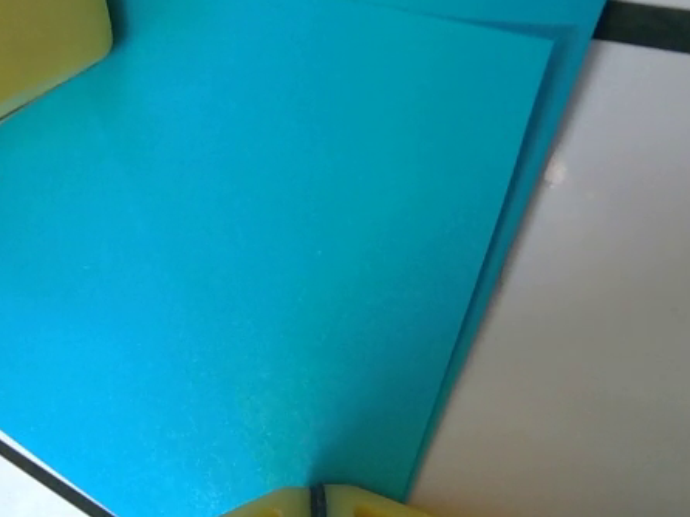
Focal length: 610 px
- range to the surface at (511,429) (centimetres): 7.4
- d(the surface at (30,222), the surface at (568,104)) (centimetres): 8.8
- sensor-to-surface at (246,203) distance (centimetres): 8.5
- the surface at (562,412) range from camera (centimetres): 7.1
